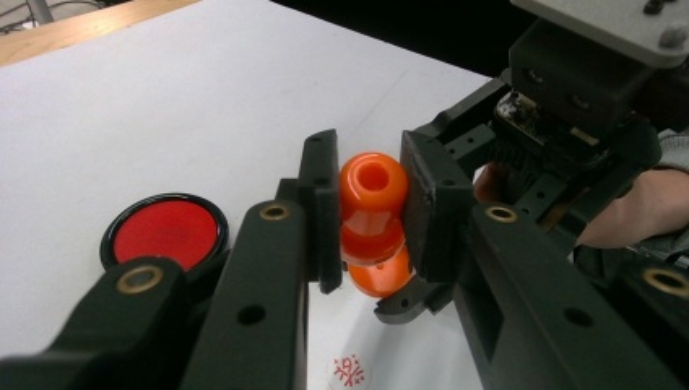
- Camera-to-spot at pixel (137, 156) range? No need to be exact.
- 26 cm
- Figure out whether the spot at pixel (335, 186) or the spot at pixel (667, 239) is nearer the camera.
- The spot at pixel (335, 186)
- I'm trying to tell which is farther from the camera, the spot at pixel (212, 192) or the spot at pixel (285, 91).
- The spot at pixel (285, 91)
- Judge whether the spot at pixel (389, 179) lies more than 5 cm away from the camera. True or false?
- True
